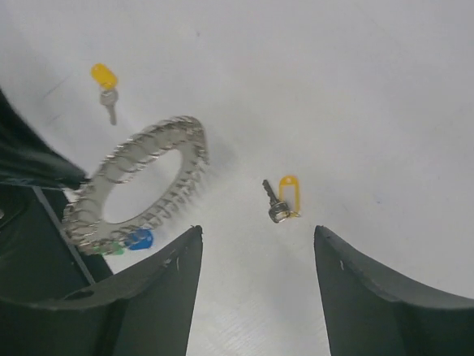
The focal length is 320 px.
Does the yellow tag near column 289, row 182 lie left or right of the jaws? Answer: Right
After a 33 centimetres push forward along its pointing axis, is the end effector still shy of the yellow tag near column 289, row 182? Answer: No
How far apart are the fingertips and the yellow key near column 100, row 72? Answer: About 0.410 metres
